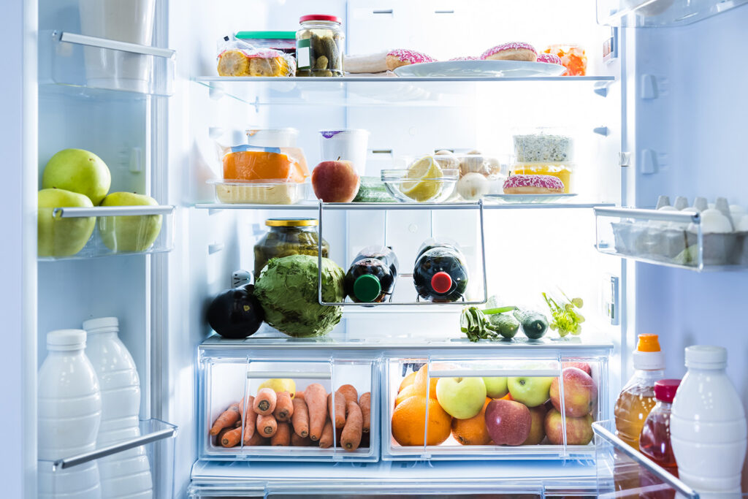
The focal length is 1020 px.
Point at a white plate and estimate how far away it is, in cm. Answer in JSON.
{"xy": [480, 68], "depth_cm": 158.1}
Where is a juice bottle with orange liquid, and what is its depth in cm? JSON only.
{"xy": [638, 403], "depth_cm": 136.3}
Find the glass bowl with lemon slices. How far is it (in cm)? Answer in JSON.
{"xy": [421, 182], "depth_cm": 157.9}
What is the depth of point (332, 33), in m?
1.622
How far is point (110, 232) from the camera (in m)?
1.332
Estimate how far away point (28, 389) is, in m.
1.248
